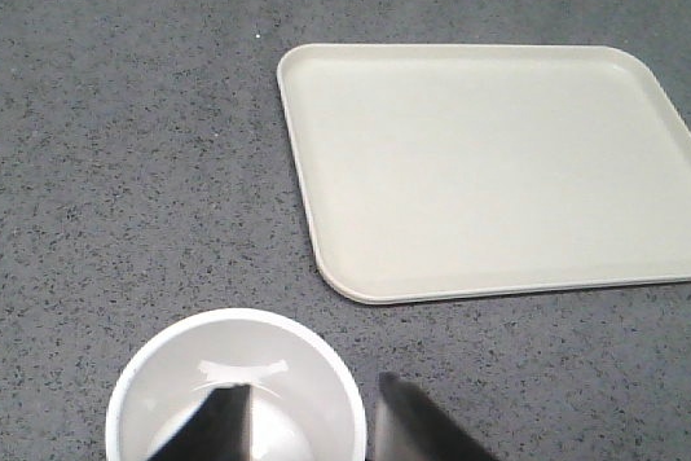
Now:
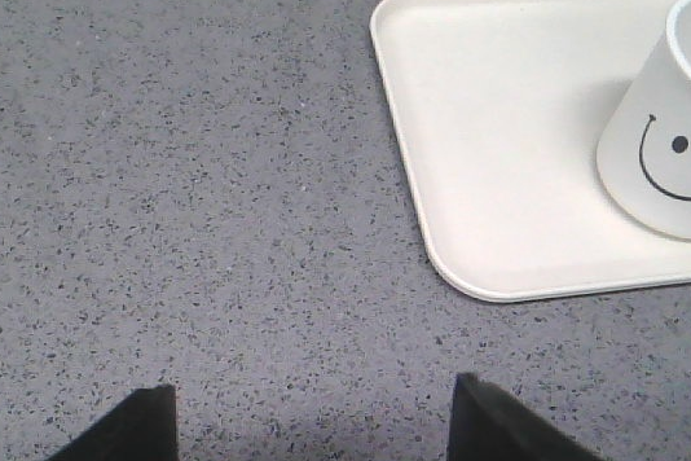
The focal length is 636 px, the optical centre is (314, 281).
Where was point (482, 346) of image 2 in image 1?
[357, 341]
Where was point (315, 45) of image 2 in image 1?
[229, 85]
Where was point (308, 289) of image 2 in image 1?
[213, 291]
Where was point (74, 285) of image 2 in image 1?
[1, 282]
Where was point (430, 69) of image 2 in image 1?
[326, 111]
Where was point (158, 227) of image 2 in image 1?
[81, 234]
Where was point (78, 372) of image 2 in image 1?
[3, 357]
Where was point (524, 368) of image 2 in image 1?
[390, 359]
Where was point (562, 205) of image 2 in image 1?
[429, 229]
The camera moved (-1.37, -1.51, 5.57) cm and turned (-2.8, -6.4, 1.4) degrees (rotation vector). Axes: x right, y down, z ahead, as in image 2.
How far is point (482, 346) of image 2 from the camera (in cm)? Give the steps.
Same point in image 1: (357, 341)
Lens distortion: small
With the camera's turn undone = (357, 341) rotated by (2.8, 6.4, -1.4) degrees = (430, 308)
Parallax in x = 430 − 482 = -52 px
Pixels from centre = 430 − 314 = 116 px
Depth = (focal length × move right − pixels from centre × move ahead) / parallax = (636 × (-1.37) − 116 × 5.57) / (-52) = (-871.32 − 646.12) / (-52) = -1517.44 / (-52) = 29.2 cm
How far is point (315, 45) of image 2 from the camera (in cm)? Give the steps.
Same point in image 1: (229, 85)
Lens distortion: small
With the camera's turn undone = (229, 85) rotated by (2.8, 6.4, -1.4) degrees = (295, 54)
Parallax in x = 295 − 315 = -20 px
Pixels from centre = 295 − 314 = -19 px
Depth = (focal length × move right − pixels from centre × move ahead) / parallax = (636 × (-1.37) − (-19) × 5.57) / (-20) = (-871.32 − (-105.83)) / (-20) = -765.49 / (-20) = 38.3 cm
